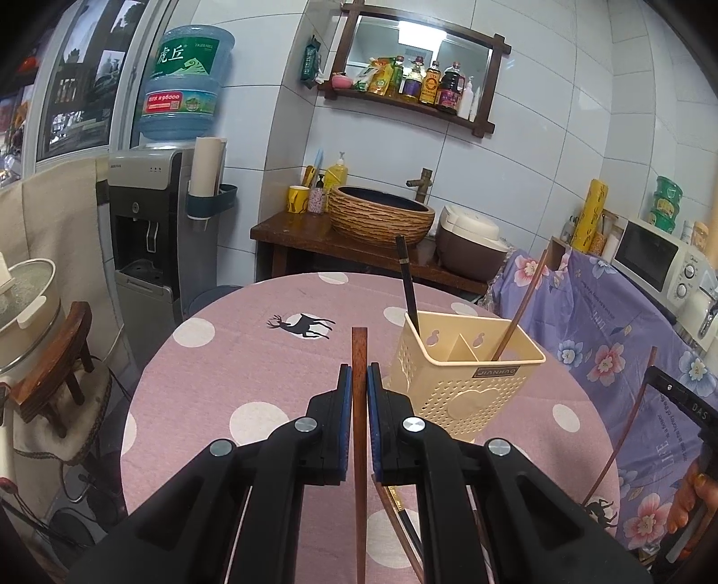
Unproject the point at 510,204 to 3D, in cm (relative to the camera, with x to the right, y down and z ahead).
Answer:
(71.7, -46.3, 111.6)

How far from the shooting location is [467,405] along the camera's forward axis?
0.780ft

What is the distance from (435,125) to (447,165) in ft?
0.63

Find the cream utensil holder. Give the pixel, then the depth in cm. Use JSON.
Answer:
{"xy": [467, 382], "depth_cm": 21.4}

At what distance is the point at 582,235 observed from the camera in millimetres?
923

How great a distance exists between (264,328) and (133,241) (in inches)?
26.47

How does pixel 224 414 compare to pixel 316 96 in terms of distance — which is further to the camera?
pixel 316 96

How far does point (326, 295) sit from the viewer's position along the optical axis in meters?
0.55

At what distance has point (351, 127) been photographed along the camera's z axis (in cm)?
103.7

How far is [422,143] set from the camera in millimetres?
1043

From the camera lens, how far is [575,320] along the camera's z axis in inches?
33.75

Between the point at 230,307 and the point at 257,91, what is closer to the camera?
the point at 230,307

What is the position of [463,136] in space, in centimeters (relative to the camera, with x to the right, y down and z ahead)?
(45.9, -73.0, 99.9)

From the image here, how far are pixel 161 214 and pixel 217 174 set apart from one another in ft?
0.64

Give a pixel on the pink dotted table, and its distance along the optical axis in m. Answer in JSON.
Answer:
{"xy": [251, 360], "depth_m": 0.357}

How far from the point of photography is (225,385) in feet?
1.01

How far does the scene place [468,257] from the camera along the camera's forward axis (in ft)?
2.54

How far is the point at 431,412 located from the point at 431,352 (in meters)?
0.07

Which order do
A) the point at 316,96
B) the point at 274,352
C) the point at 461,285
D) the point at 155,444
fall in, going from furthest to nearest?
the point at 316,96, the point at 461,285, the point at 274,352, the point at 155,444

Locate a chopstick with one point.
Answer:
(359,351)
